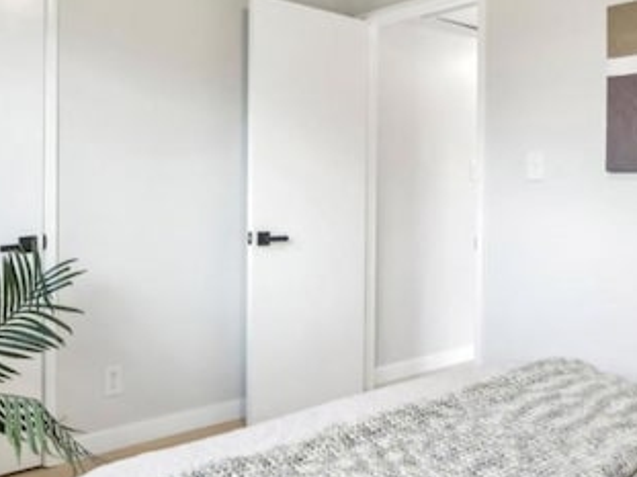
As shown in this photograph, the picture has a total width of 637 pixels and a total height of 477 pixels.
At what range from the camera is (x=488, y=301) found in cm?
323

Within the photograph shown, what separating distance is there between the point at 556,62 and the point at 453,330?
6.96 feet

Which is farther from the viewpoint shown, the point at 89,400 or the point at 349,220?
the point at 349,220

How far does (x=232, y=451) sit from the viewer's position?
1500 mm

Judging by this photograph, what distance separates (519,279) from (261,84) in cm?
140

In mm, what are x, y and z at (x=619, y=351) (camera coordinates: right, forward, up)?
(1148, 2853, -425)

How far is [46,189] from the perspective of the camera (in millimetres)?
2689

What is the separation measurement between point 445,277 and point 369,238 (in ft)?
3.17

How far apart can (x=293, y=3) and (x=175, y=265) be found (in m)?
1.38

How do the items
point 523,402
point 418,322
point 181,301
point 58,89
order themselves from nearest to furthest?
point 523,402
point 58,89
point 181,301
point 418,322

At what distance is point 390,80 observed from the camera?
4.13 metres

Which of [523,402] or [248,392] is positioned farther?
[248,392]

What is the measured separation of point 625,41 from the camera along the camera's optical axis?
8.91ft

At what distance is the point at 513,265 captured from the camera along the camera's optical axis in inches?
124

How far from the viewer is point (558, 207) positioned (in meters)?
2.98

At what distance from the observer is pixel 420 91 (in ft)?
14.2

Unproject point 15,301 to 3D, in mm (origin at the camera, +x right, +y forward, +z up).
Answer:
(-844, 1990, -175)

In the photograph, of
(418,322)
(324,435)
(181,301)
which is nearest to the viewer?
(324,435)

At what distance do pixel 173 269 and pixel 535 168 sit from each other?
5.23 feet

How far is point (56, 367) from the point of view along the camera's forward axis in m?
2.79

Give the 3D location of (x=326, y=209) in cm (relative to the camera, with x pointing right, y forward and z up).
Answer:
(4, 347, 14)

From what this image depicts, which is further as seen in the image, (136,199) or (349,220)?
(349,220)

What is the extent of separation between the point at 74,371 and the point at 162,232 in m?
0.66
